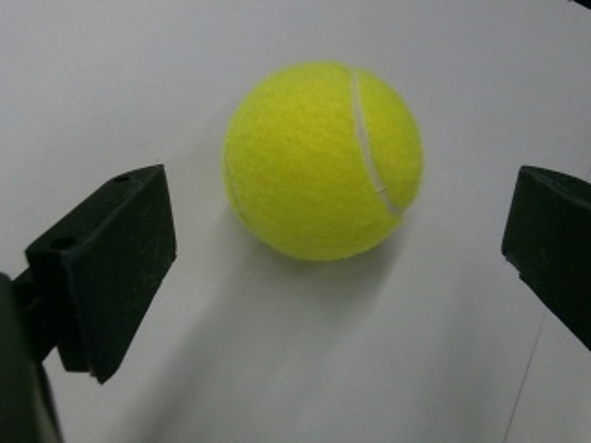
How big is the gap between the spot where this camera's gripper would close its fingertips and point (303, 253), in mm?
26

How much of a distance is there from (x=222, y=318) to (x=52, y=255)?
79 millimetres

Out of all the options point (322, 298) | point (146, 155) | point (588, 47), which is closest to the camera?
point (322, 298)

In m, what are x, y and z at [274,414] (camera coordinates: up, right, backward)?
(-0.061, -0.007, -0.126)

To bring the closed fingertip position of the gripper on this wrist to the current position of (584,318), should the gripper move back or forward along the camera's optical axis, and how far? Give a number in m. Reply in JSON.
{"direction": "back", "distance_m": 0.034}

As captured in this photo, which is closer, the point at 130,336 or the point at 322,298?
the point at 130,336

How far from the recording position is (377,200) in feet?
0.378

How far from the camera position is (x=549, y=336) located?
152 mm

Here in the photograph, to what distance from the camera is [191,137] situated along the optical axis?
0.177 m

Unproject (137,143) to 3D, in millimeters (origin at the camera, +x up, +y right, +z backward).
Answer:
(33, -67, -173)

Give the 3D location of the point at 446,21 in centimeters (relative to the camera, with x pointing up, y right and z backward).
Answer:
(12.9, 9.7, -25.3)

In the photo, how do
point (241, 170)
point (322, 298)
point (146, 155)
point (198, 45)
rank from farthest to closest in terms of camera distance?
point (198, 45) → point (146, 155) → point (322, 298) → point (241, 170)

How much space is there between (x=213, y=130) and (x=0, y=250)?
9.1 centimetres

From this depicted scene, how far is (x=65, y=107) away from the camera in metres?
0.177

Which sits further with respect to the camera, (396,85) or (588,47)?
(588,47)

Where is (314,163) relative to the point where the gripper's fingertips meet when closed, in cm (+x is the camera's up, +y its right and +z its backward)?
(1.1, -0.4, -0.1)

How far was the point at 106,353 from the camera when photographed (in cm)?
7.4

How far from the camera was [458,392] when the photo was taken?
0.448 feet

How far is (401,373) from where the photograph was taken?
0.137 meters

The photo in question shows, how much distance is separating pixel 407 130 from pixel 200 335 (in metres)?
0.094

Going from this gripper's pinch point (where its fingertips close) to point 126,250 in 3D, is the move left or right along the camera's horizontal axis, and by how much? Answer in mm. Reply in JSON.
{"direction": "left", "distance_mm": 43}

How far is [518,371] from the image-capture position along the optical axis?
0.470ft

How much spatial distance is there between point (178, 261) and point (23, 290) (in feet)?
0.262

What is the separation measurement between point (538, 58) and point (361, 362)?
0.231 m

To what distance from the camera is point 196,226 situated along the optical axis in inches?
6.12

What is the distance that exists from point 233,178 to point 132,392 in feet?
0.238

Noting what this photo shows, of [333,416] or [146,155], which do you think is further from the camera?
[146,155]
